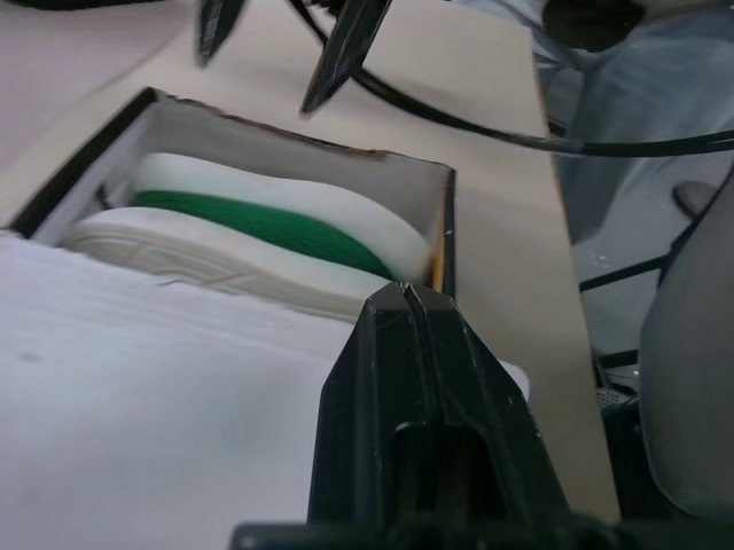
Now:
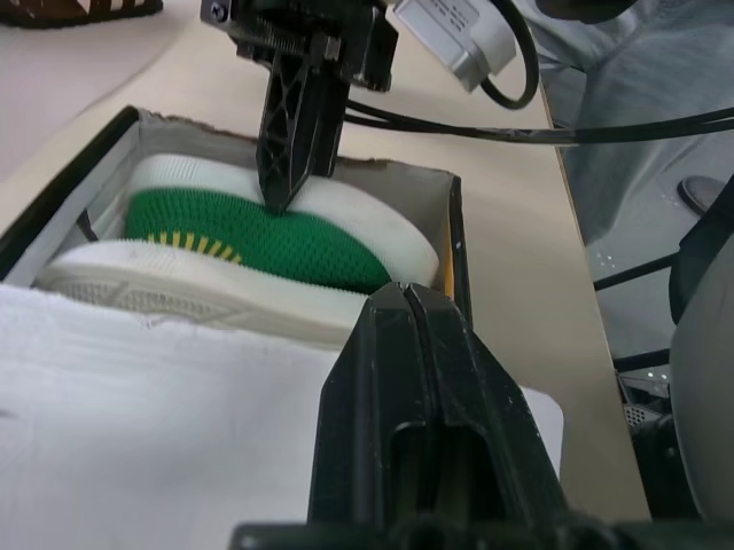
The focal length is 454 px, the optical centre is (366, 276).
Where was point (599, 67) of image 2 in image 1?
[596, 68]
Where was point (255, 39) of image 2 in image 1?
moved
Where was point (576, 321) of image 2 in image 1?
[557, 308]
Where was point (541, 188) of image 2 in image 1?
[532, 183]
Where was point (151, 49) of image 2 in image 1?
[162, 33]
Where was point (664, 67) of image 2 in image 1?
[659, 71]
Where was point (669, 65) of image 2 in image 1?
[663, 70]
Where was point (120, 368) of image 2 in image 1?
[142, 324]
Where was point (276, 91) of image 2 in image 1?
moved
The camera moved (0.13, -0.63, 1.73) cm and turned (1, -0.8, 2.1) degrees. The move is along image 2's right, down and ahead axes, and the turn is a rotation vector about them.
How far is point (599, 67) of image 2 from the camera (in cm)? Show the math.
In image 1: (596, 68)
Lens distortion: small
Without the rotation = (596, 68) rotated by (-1, 0.8, -2.1) degrees = (594, 68)
Shift in x = 594 - 599 = -5 px, too small to triangulate
Estimated depth ~ 73.9 cm
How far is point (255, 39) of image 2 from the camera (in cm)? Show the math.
In image 1: it moved, so can't triangulate
Estimated depth ~ 17.4 cm
